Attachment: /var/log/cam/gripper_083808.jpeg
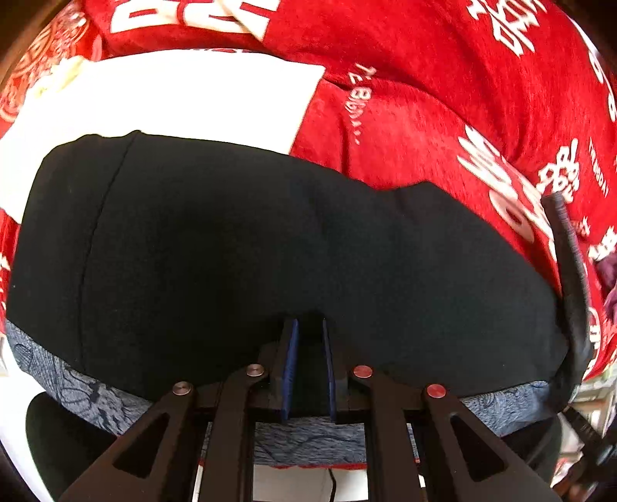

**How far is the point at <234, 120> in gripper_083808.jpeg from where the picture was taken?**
18.5 centimeters

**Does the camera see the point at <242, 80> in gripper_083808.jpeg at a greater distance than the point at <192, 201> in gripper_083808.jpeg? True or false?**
true

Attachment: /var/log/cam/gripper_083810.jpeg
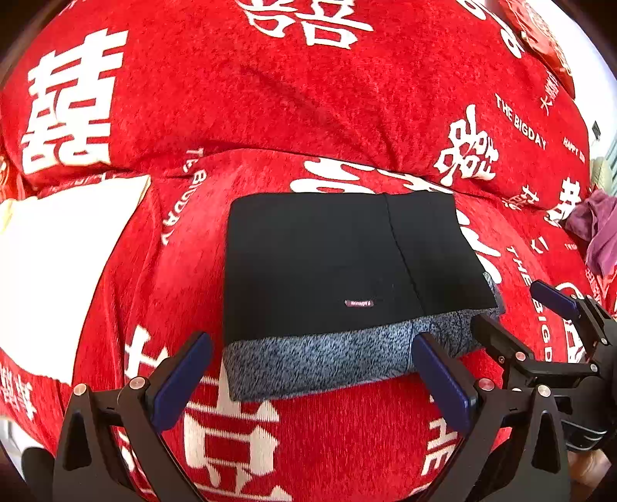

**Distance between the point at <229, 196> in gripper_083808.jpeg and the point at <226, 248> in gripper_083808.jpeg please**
2.9 centimeters

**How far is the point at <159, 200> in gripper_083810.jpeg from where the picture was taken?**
32.7 centimeters

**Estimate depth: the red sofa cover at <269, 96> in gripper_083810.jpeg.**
31.2 centimeters

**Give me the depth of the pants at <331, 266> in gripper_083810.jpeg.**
19.3 centimeters

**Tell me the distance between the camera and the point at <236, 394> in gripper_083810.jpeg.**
12.6 centimeters

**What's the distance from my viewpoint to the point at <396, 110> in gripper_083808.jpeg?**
30.3 centimeters

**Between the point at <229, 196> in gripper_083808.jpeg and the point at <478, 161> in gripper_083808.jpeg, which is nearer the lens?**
the point at <229, 196> in gripper_083808.jpeg

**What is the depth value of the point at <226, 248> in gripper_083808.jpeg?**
11.4 centimeters

